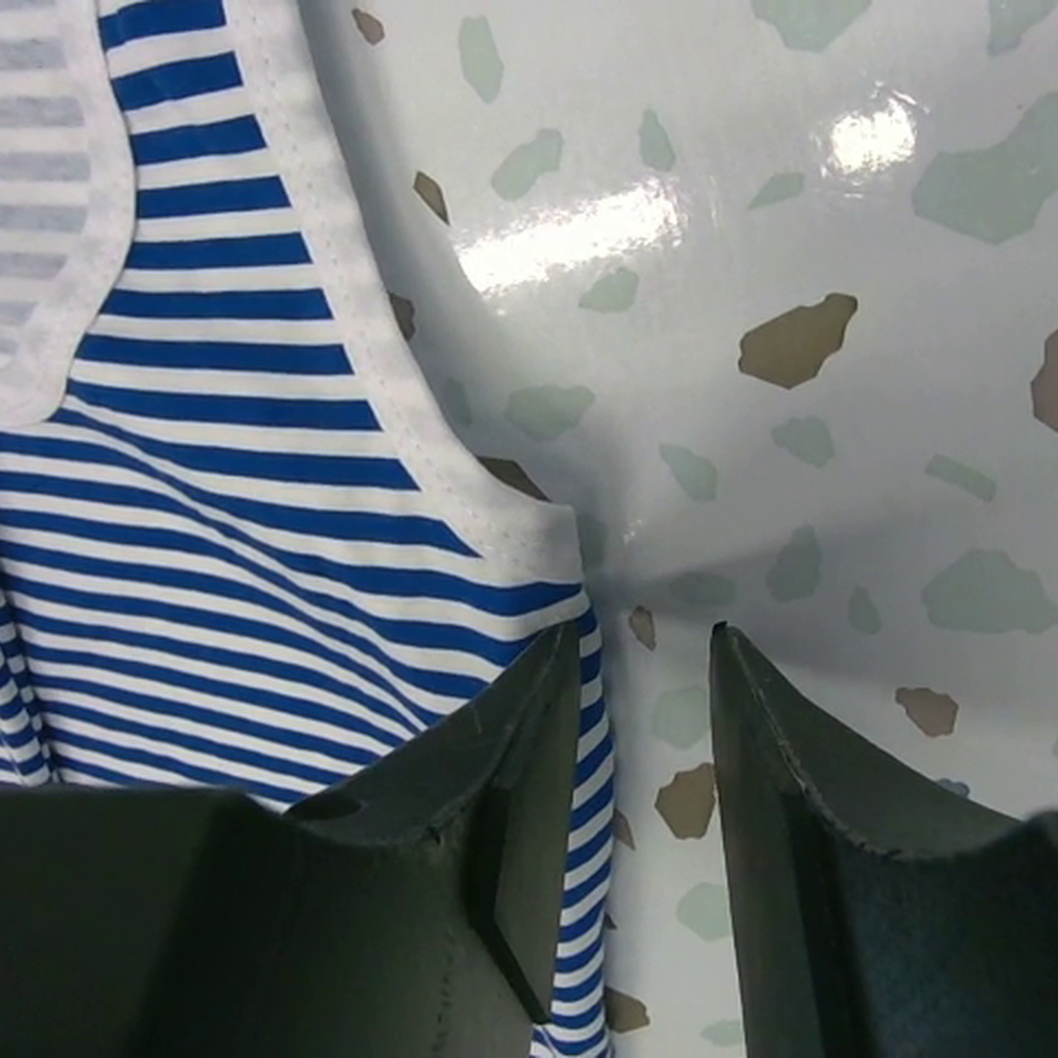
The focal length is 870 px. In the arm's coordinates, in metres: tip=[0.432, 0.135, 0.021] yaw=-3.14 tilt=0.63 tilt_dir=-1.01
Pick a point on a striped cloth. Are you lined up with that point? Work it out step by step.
Striped cloth: pixel (199, 578)
Where the gripper would land, going straight down: (663, 623)
Offset right in the picture ≈ -0.110 m
Offset up in the picture ≈ -0.006 m (measured parallel to the ground, though from here the point appears above the landing spot)
Picture right, in the arm's axes = (cos(yaw), sin(yaw)) = (cos(-3.14), sin(-3.14)) = (-1.000, -0.002)
Picture up, in the arm's axes = (-sin(yaw), cos(yaw)) = (0.002, -1.000)
Move = offset right × picture right + offset up × picture up = -0.110 × (-1.000, -0.002) + (-0.006) × (0.002, -1.000) = (0.110, 0.006) m
Goal = tip + move = (0.432, 0.135) + (0.110, 0.006) = (0.542, 0.141) m
Length of the move = √(0.110² + 0.006²) = 0.110 m
Lined up (within 0.02 m)? 0.110 ≥ 0.02, so no
